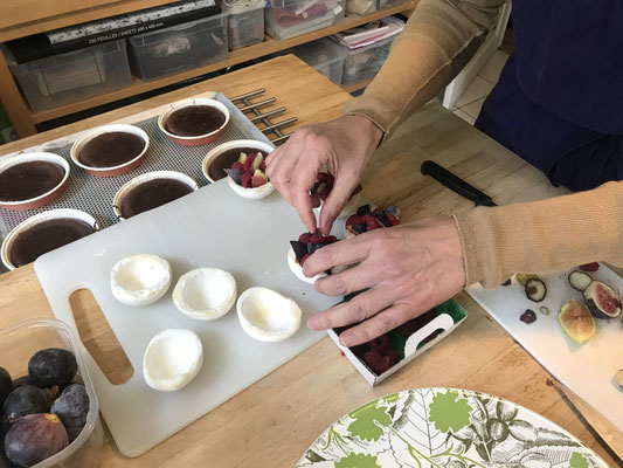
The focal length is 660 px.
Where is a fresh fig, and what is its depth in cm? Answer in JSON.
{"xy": [73, 408], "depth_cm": 57.4}
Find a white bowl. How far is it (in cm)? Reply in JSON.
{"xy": [144, 180], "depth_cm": 85.9}
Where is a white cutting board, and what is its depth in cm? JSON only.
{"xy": [222, 338], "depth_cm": 68.8}
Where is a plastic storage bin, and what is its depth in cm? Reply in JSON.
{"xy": [74, 75], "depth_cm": 121.2}
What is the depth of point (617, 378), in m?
0.65
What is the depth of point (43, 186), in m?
0.84
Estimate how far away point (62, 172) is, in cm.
85.9
